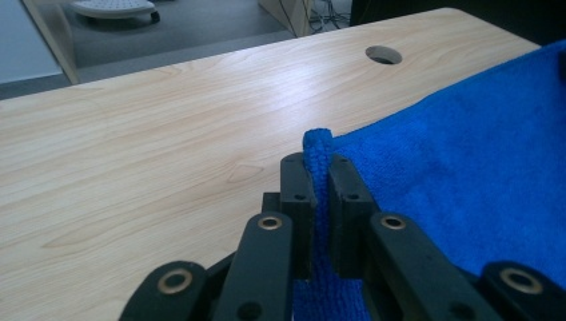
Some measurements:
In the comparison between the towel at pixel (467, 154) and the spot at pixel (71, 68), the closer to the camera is the towel at pixel (467, 154).
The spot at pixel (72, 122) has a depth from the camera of 26 cm.
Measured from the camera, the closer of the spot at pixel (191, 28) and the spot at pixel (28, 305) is the spot at pixel (28, 305).
